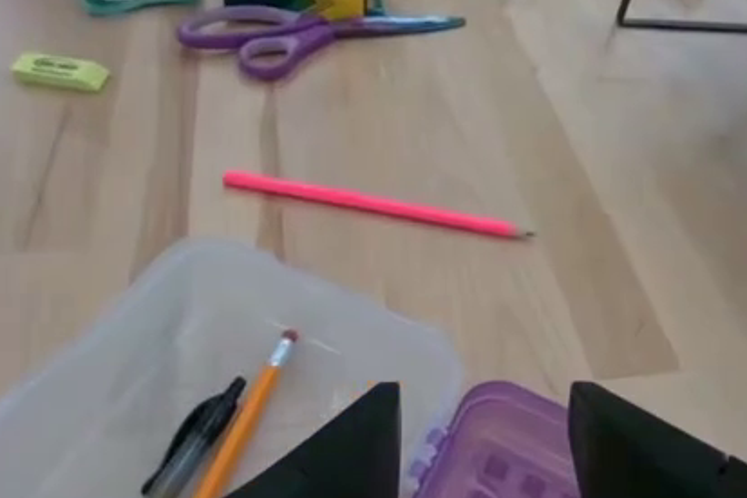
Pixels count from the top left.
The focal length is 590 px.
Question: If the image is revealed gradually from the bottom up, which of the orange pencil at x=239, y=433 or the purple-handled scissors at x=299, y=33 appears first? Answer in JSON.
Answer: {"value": "the orange pencil"}

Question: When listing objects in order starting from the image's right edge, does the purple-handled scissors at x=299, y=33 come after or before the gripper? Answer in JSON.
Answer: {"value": "after"}

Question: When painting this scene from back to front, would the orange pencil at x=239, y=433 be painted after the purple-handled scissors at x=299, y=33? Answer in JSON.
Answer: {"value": "yes"}

